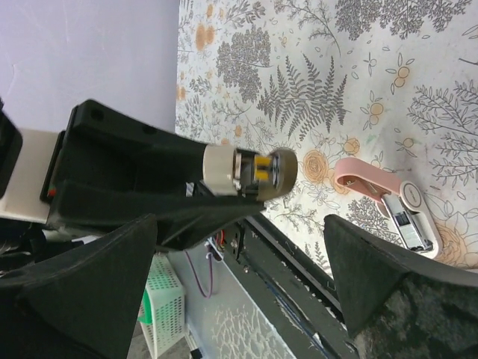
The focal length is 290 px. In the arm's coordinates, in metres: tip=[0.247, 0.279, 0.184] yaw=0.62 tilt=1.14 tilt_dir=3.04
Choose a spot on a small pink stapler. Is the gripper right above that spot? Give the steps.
Small pink stapler: pixel (399, 198)
Spot straight below the gripper: (426, 179)
Gap right in the image ≈ -0.008 m
Gap up in the image ≈ -0.014 m
Image right, in the arm's axes = (cos(yaw), sin(yaw)) = (cos(0.62), sin(0.62)) = (0.814, 0.581)
Image up, in the arm's axes = (-sin(yaw), cos(yaw)) = (-0.581, 0.814)
Move = gap right · image right + gap up · image up = -0.008 · (0.814, 0.581) + (-0.014) · (-0.581, 0.814) = (0.002, -0.016) m
Target = tip + move = (0.247, 0.279) + (0.002, -0.016) = (0.249, 0.263) m
Distance to move = √(0.002² + (-0.016)²) = 0.016 m
Lined up (within 0.02 m)? 0.016 < 0.02, so yes
